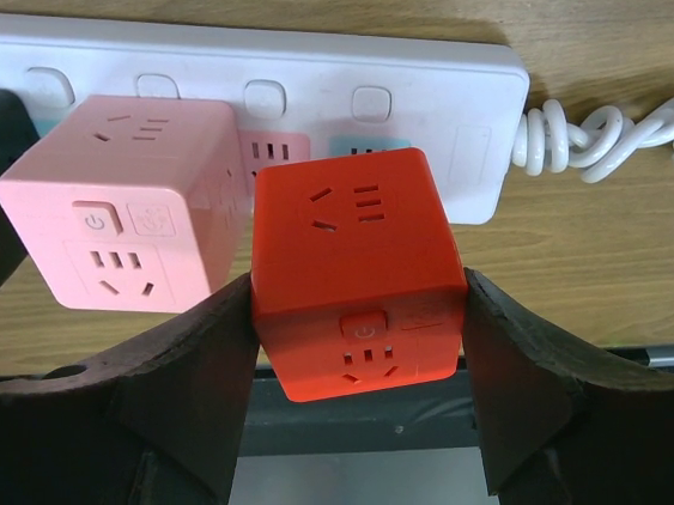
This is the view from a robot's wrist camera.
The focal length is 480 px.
<question>For the strip to come early in a sideways sweep across the picture, which side should the sweep start on, right or left?
(A) left (B) right</question>
<answer>B</answer>
<question>If this camera image were flipped horizontally once, which side of the strip would the pink cube seen at (126, 199) be on: right or left?
(A) right (B) left</question>
<answer>A</answer>
<question>Which sits closer to the frame's left border: the red cube plug or the pink cube seen at (126, 199)?
(A) the pink cube (B) the red cube plug</question>
<answer>A</answer>
<question>Once the picture is rotated 180 degrees, which would have the smaller top-origin y pixel value, the strip or the red cube plug?
(A) the red cube plug (B) the strip</question>
<answer>A</answer>
